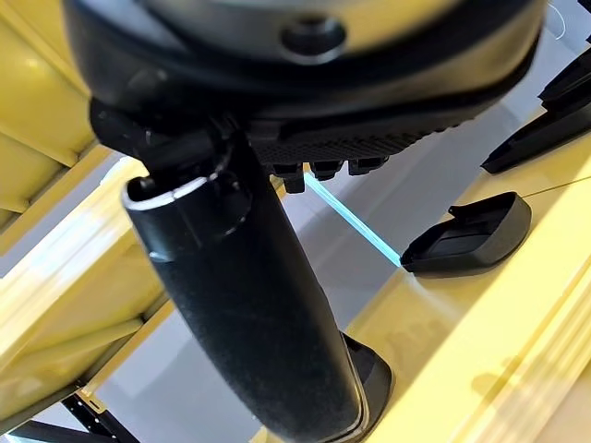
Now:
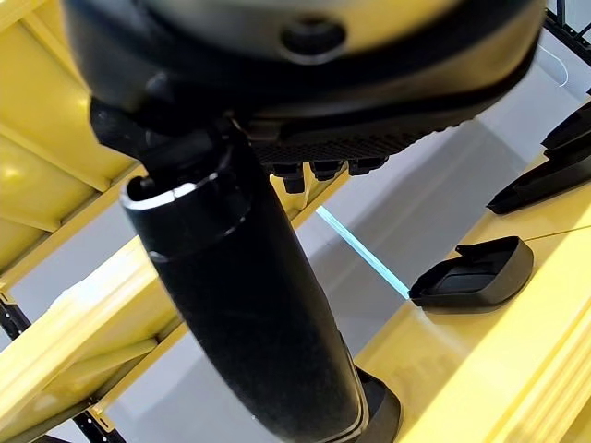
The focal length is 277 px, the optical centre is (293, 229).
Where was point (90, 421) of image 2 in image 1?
[80, 403]
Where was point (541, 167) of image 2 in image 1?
[539, 120]
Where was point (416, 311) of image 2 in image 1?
[407, 277]
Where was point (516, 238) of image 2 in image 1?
[513, 194]
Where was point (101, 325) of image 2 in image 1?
[56, 305]
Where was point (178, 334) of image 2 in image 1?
[165, 312]
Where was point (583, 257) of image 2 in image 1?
[584, 209]
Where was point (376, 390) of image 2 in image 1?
[366, 359]
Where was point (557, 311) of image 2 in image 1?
[556, 268]
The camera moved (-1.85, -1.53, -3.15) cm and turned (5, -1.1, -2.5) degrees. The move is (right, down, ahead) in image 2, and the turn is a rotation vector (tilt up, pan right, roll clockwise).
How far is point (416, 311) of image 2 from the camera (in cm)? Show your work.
Match in image 1: (407, 277)
Lens distortion: small
With the camera's turn undone = (407, 277) rotated by (-5, 1.1, 2.5) degrees = (413, 308)
Disparity in x = 413 - 416 = -3 px, too small to triangulate
Estimated depth ≈ 58.6 cm
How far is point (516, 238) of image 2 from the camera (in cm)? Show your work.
Match in image 1: (513, 194)
Lens distortion: small
With the camera's turn undone = (513, 194) rotated by (-5, 1.1, 2.5) degrees = (521, 228)
Disparity in y = 228 - 238 = -10 px
Pixels from centre = 228 - 229 = -1 px
Depth = (focal length * move down - pixels from centre * move ahead) / disparity = (277 * (-1.53) - (-1) * (-3.15)) / (-10) = (-423.81 - 3.15) / (-10) = -426.96 / (-10) = 42.7 cm
